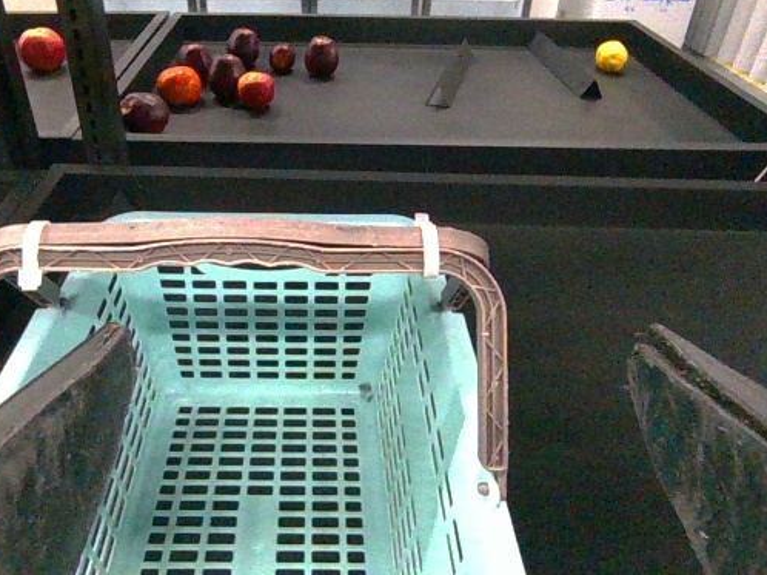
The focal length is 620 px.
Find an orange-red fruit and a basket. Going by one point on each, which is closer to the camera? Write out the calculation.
Orange-red fruit: pixel (256, 85), depth ≈ 123.6 cm
Basket: pixel (301, 440), depth ≈ 56.0 cm
Compare the depths: 56.0 < 123.6
Closer to the camera: basket
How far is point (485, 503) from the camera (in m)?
0.32
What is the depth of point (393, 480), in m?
0.49
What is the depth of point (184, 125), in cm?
121.2
